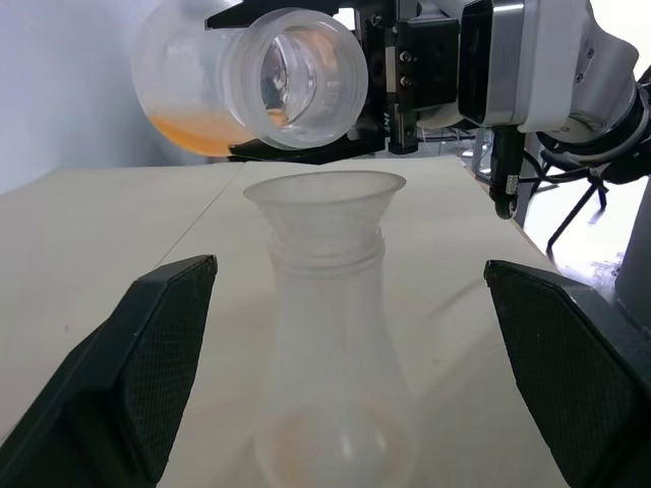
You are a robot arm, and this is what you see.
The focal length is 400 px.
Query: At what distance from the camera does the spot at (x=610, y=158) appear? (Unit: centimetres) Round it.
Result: Around 27 centimetres.
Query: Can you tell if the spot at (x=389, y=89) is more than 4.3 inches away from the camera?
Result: yes
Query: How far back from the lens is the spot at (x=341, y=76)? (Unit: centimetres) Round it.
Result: It's about 15 centimetres away.
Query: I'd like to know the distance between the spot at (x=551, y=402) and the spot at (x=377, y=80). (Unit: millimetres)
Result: It comes to 129 millimetres.
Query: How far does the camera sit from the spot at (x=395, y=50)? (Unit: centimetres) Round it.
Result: Approximately 15 centimetres.
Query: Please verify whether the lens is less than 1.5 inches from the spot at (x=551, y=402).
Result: no
